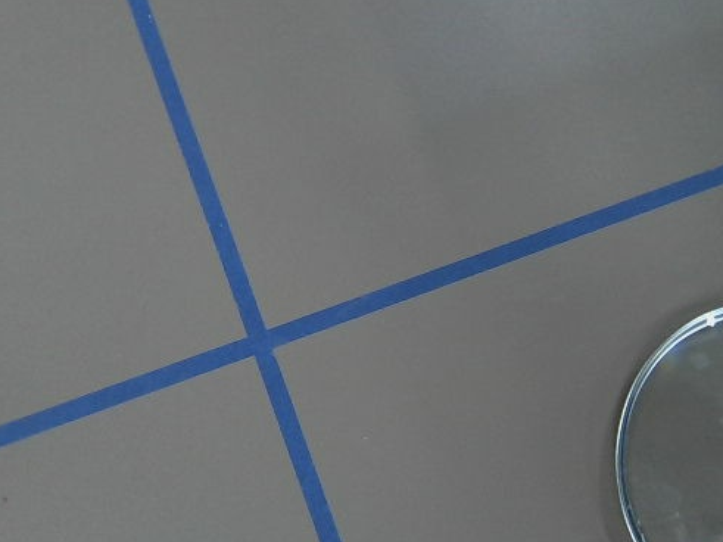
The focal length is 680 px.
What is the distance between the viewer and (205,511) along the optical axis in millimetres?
339

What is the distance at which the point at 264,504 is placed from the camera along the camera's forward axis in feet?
1.12

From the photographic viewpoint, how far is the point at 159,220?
0.36m

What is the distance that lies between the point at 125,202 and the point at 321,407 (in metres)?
0.15

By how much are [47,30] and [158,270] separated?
142 millimetres

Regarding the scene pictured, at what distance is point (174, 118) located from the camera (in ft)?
1.20

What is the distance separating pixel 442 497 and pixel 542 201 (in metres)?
0.17

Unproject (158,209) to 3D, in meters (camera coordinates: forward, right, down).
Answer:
(0.357, -0.106, -0.032)

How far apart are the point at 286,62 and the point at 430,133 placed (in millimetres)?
87

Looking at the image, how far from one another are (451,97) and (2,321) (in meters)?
0.26

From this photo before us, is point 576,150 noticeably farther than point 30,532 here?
Yes

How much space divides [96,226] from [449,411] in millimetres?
206

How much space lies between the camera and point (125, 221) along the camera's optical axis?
0.35 meters

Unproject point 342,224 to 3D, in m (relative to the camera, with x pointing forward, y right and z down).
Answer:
(0.364, -0.010, -0.025)

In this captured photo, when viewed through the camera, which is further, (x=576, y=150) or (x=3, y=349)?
(x=576, y=150)

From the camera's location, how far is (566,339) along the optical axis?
0.36 metres

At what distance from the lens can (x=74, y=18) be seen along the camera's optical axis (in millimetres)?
367

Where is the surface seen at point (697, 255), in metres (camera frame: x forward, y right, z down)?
(0.377, 0.187, -0.009)

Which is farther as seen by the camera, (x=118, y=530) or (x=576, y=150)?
(x=576, y=150)

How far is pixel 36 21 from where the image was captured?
366mm

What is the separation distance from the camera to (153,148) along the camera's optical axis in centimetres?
36.2
